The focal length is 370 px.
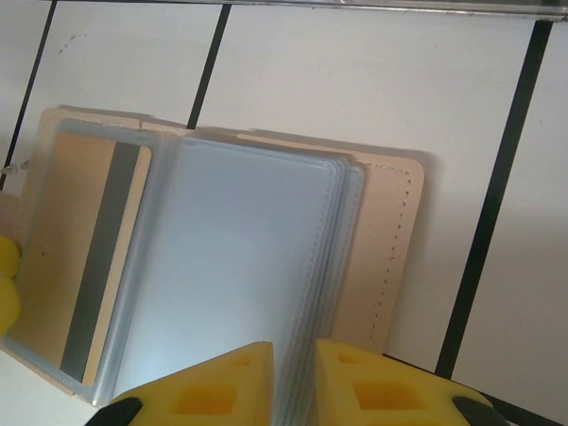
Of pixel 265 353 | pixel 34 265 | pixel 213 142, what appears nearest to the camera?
pixel 265 353

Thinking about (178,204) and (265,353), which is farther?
(178,204)

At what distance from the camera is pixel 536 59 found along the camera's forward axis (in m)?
0.093

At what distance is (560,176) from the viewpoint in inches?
3.45

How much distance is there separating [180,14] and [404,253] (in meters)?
0.121

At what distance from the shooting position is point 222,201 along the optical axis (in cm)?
11.6

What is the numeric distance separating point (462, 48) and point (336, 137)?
0.041m

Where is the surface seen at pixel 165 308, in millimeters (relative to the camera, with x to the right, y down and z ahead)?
(-38, 30, 118)

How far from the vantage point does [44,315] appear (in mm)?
142

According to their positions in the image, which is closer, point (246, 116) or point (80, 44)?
point (246, 116)

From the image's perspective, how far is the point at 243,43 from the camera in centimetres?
13.0

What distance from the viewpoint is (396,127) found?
105mm

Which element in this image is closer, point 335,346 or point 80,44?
point 335,346

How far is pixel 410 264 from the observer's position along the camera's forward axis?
0.097 metres

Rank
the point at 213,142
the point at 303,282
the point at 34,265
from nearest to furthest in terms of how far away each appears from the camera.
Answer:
the point at 303,282 → the point at 213,142 → the point at 34,265

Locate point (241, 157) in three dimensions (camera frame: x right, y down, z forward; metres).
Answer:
(-0.013, -0.017, 0.116)

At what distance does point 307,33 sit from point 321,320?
0.291 ft

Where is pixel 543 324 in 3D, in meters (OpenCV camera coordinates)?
(0.060, 0.026, 0.085)

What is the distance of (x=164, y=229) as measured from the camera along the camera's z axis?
12.3cm

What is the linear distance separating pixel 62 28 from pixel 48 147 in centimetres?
5.6

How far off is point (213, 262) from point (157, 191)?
0.034 meters

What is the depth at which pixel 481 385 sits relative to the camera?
0.088 meters

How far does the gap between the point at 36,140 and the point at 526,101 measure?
7.43 inches
